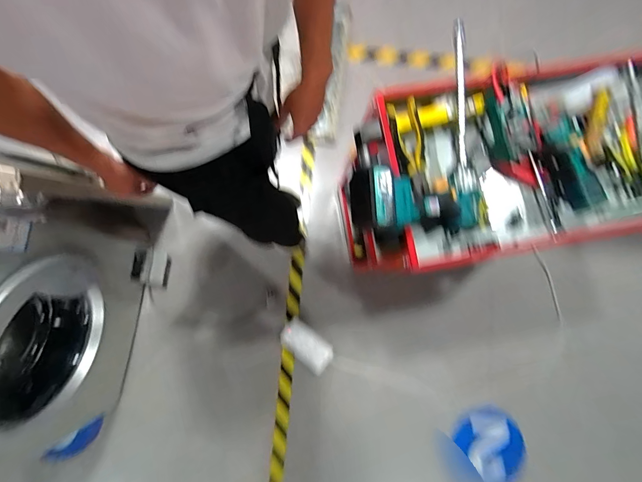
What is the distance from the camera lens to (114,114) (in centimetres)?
31.8

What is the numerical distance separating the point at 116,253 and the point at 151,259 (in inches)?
7.40

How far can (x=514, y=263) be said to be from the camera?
1356 millimetres

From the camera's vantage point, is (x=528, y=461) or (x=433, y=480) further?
(x=433, y=480)

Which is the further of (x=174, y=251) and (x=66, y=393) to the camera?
(x=174, y=251)

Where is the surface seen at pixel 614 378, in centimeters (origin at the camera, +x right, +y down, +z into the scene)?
(113.3, 53.1, 127.2)

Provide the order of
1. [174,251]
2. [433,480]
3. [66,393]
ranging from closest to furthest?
1. [66,393]
2. [174,251]
3. [433,480]

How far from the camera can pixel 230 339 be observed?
1.244 m

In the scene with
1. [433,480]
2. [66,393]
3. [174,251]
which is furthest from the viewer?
[433,480]

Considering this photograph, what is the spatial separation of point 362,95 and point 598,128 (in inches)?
34.50

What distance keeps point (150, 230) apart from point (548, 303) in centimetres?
158.3

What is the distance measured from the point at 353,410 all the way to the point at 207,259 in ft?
2.604

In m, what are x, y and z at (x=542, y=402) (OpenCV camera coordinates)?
(0.857, 0.627, 1.277)

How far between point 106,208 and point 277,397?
922 millimetres

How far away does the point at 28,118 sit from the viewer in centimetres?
39.3

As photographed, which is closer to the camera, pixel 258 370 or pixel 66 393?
pixel 66 393

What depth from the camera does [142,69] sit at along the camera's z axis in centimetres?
26.5

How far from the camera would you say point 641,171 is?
0.680 m

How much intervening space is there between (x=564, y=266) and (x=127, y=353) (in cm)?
173.2

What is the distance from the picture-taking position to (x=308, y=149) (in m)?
1.332

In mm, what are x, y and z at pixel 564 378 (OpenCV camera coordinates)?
(954, 541, 1292)

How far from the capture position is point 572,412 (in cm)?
125.7

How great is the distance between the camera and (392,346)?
1286 millimetres
